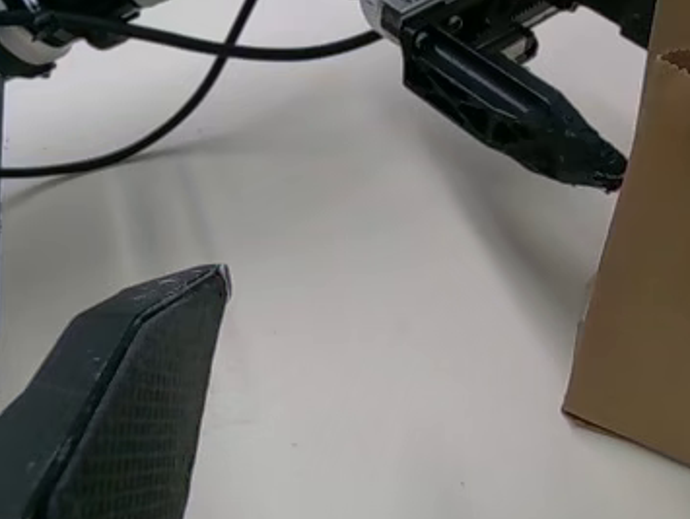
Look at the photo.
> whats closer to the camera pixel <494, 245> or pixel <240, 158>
pixel <494, 245>
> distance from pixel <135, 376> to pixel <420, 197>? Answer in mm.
297 mm
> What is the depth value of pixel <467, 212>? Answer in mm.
355 mm
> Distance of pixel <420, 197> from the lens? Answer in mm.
364 mm
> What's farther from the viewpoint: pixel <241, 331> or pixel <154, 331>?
pixel <241, 331>
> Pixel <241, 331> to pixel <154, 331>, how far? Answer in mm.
260 mm
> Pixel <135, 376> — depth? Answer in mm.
75 mm
